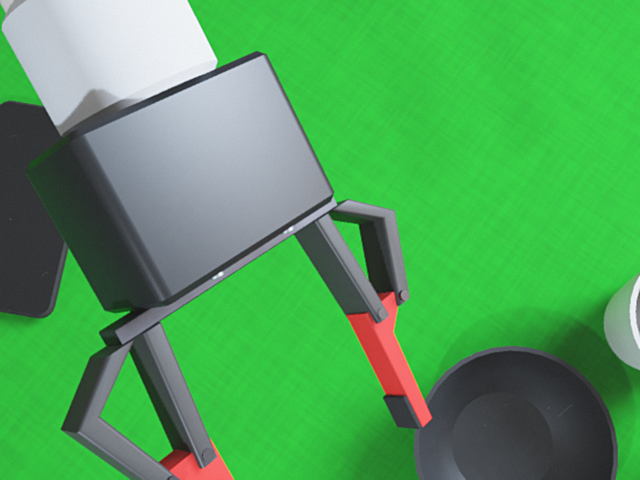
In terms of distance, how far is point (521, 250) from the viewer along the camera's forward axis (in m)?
0.538

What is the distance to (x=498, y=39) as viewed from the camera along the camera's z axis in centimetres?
56.6

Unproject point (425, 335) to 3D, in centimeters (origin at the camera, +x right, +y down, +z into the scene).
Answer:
(7.3, 6.6, 52.7)

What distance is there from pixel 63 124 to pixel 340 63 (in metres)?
0.334

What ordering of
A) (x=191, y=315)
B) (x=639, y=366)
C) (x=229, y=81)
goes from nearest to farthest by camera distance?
(x=229, y=81)
(x=639, y=366)
(x=191, y=315)

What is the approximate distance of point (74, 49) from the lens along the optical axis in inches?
9.51

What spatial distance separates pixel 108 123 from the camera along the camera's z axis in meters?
0.238

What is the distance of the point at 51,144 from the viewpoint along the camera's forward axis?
541mm

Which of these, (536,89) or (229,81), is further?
(536,89)

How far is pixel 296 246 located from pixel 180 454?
28.3 cm

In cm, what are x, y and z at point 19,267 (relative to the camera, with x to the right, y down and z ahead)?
(-20.6, 1.9, 52.6)

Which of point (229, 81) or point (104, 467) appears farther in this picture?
point (104, 467)

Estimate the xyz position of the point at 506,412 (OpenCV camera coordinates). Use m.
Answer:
(0.125, 0.116, 0.514)

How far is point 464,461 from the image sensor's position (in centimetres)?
50.8

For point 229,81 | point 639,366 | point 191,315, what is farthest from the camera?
point 191,315

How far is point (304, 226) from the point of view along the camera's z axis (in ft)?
0.986

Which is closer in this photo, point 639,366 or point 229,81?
point 229,81

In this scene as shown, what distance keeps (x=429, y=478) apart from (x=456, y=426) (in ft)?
0.145

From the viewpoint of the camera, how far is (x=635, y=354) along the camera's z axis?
1.531 feet

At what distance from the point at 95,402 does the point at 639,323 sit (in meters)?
0.405

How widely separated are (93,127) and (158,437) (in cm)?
32.7

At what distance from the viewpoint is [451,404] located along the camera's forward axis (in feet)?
1.666
